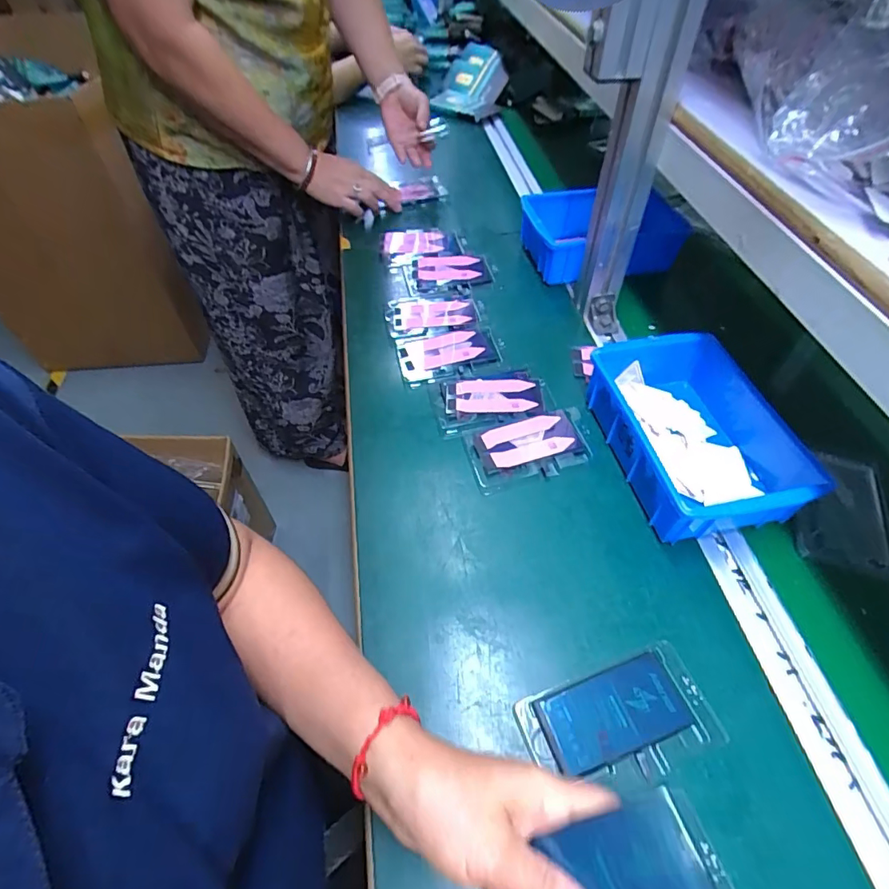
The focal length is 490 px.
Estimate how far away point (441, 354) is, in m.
0.577
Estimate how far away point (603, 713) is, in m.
0.345
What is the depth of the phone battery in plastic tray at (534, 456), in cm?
49.4
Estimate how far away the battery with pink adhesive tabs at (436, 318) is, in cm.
62.7
